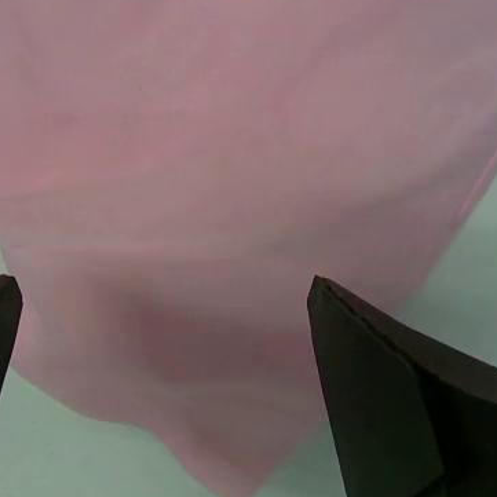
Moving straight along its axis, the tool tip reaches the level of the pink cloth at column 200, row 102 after 4 in.
